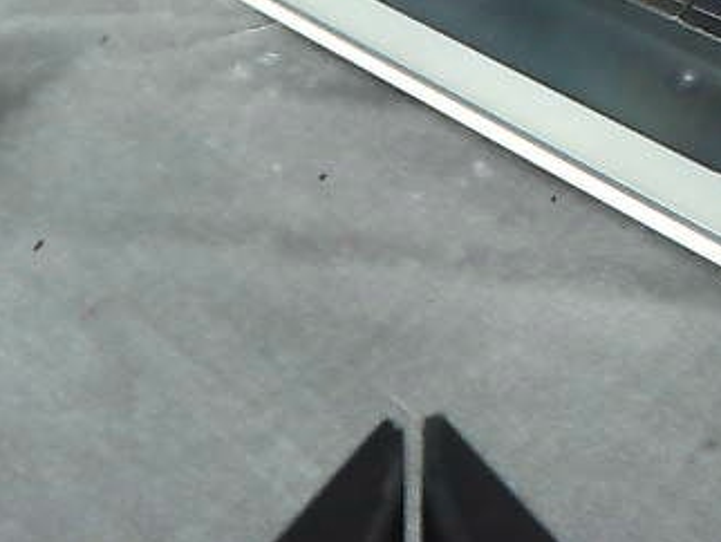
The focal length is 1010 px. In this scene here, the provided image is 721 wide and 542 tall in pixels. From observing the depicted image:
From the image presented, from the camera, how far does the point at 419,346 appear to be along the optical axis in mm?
386

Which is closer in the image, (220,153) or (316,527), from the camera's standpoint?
(316,527)

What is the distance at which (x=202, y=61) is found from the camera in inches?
19.19

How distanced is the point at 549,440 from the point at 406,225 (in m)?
0.110

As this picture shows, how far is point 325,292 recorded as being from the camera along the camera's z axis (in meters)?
0.406

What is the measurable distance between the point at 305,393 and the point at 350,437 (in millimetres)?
26

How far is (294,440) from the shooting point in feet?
1.225

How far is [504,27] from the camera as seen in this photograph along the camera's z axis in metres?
0.448

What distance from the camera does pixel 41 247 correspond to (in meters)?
0.440

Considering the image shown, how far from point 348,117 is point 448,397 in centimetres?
14.7

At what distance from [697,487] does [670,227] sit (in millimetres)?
90

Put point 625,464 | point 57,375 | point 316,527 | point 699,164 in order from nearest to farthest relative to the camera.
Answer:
point 316,527 → point 699,164 → point 625,464 → point 57,375

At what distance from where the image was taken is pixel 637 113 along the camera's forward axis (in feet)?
1.100

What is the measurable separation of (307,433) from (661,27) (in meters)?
0.231

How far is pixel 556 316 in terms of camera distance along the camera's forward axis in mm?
384

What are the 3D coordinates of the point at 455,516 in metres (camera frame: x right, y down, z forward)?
(0.009, 0.023, 0.097)

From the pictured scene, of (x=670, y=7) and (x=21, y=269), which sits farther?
(x=21, y=269)

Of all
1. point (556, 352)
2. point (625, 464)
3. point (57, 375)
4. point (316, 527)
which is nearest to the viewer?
point (316, 527)

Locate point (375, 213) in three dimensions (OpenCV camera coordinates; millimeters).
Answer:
(6, -24, 423)

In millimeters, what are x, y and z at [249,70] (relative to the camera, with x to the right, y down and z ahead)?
(-53, -96, 480)

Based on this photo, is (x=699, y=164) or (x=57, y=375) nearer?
(x=699, y=164)

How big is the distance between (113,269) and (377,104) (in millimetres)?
137

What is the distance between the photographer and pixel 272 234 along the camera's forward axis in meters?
0.426
